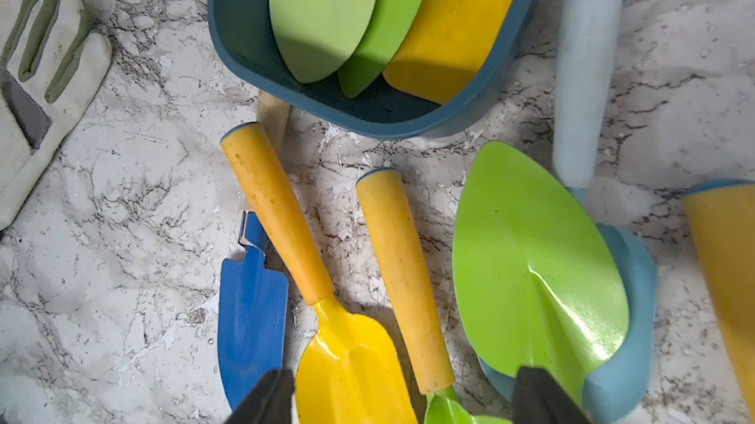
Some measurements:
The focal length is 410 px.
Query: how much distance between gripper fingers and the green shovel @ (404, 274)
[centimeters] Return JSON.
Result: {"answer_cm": 10.4}
